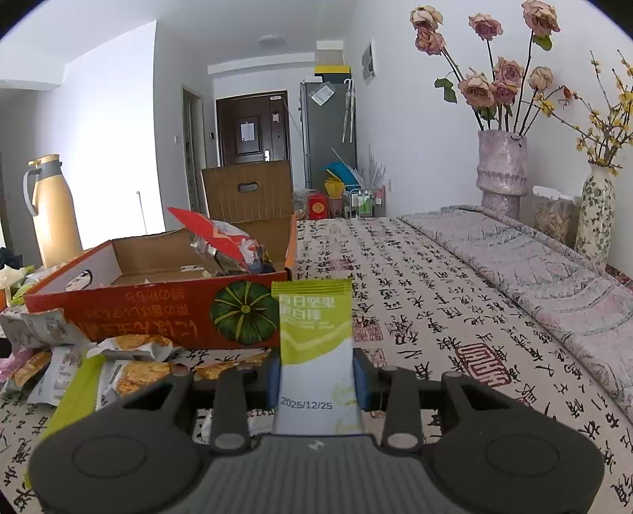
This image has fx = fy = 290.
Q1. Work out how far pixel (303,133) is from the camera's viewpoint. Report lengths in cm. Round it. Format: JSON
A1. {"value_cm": 279}

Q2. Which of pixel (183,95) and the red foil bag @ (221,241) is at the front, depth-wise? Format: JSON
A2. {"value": "red foil bag @ (221,241)"}

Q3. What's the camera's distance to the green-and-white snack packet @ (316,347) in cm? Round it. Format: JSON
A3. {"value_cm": 13}

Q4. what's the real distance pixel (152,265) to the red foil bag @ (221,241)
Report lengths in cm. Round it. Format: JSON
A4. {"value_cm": 29}

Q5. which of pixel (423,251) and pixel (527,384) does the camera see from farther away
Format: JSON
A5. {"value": "pixel (423,251)"}

